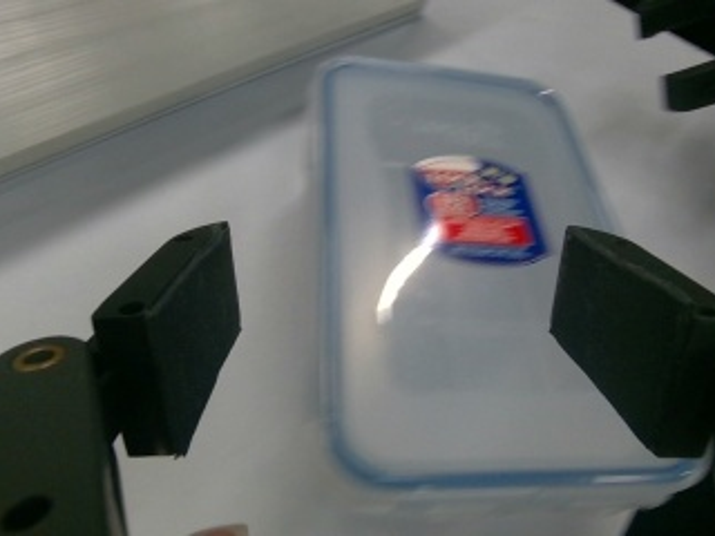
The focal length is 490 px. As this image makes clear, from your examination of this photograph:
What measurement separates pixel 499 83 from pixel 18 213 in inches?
9.39

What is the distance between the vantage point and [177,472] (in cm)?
18.0

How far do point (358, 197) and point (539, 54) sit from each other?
31.2cm

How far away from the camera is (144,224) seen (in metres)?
0.24

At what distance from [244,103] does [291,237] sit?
0.349 ft

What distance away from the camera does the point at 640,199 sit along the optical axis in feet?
1.06

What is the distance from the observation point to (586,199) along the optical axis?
0.20 metres

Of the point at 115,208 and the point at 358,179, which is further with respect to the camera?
the point at 115,208

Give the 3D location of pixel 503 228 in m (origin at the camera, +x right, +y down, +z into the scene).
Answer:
(0.056, -0.015, 0.183)

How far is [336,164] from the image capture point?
0.611ft

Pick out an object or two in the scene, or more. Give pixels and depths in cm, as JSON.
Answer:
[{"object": "box", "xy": [461, 278], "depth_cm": 16.9}]

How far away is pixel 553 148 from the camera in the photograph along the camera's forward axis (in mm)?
216

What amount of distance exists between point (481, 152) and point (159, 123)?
0.607 feet

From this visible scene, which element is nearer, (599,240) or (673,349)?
(673,349)

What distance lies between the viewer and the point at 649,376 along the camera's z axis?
0.08 metres

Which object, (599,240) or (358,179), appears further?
(358,179)

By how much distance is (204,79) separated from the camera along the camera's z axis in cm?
28.8

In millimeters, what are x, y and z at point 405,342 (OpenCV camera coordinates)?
(15, 24, 156)
